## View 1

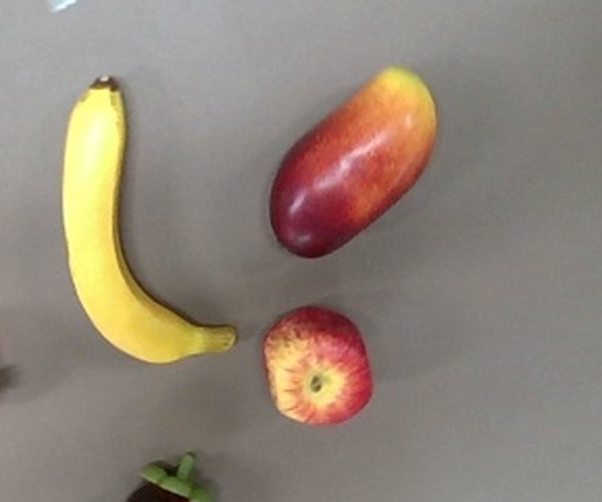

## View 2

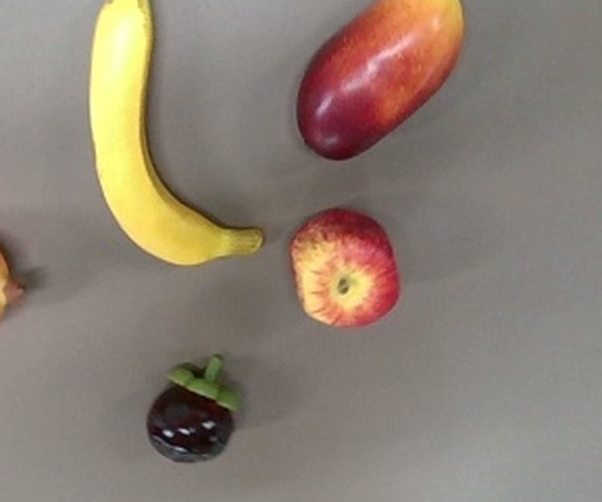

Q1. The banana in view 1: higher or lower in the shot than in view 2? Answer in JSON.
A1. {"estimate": "lower"}

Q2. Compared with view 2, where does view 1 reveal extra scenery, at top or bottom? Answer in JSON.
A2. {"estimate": "top"}

